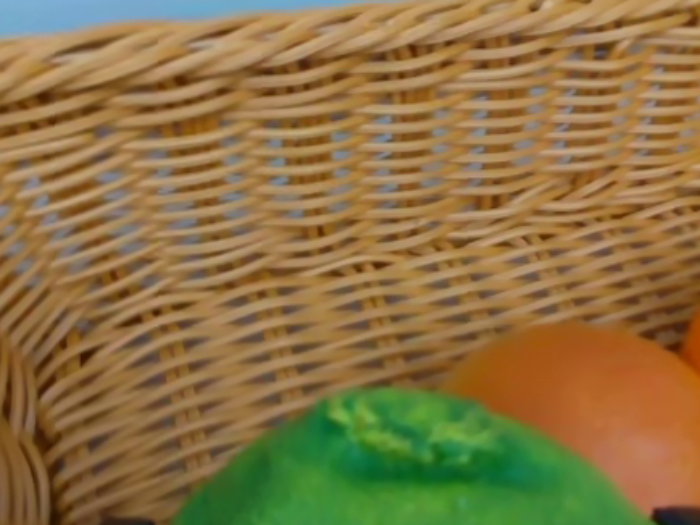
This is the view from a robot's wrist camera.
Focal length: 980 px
(1) Any idea how far the spot at pixel [552, 78] is from the spot at pixel [433, 517]?
[A] 0.194 m
[B] 0.396 m
[C] 0.277 m
[D] 0.135 m
Solution: [A] 0.194 m
(2) For my depth test, please say which of the spot at pixel [433, 517] and the spot at pixel [194, 436] is the farther object.
[A] the spot at pixel [194, 436]
[B] the spot at pixel [433, 517]
Solution: [A] the spot at pixel [194, 436]
(3) From the camera, how far is the spot at pixel [360, 369]?
[A] 1.154 m
[B] 0.268 m
[C] 0.129 m
[D] 0.556 m
Solution: [B] 0.268 m
(4) Let me know the depth of the spot at pixel [504, 319].
[A] 0.494 m
[B] 0.284 m
Solution: [B] 0.284 m
(5) How far is the spot at pixel [508, 268] located from the spot at pixel [360, 369]?
[A] 0.028 m
[B] 0.013 m
[C] 0.059 m
[D] 0.006 m
Solution: [C] 0.059 m
(6) Depth to the spot at pixel [508, 268], please.
[A] 0.294 m
[B] 0.094 m
[C] 0.166 m
[D] 0.053 m
Solution: [A] 0.294 m
